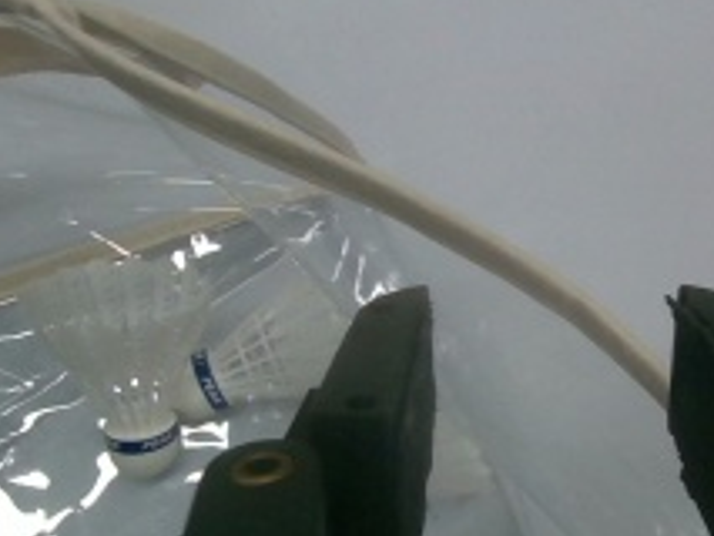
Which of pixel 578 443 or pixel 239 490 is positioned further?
pixel 578 443

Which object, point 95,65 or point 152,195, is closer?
point 95,65

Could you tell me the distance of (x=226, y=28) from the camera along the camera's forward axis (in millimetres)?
385

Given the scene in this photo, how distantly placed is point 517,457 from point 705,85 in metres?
0.268

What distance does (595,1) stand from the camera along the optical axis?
436 mm

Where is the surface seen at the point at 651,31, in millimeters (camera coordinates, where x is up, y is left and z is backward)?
(149, -184, -437)

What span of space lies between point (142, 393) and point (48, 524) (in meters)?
0.067

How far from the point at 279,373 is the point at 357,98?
160 mm

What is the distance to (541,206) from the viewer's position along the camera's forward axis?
38.1 centimetres

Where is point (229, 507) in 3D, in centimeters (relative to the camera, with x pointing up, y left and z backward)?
(-2.2, 1.1, -6.7)

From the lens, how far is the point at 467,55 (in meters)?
0.406

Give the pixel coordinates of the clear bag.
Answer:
[18, 323]

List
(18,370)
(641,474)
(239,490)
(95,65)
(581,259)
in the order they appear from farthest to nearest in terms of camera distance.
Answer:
(581,259) → (641,474) → (18,370) → (95,65) → (239,490)

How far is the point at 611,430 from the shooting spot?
34.4 cm

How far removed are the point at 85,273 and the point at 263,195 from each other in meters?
0.087

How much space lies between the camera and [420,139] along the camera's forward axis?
0.383m

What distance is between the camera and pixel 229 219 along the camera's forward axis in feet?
1.142

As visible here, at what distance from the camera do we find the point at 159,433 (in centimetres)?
28.6
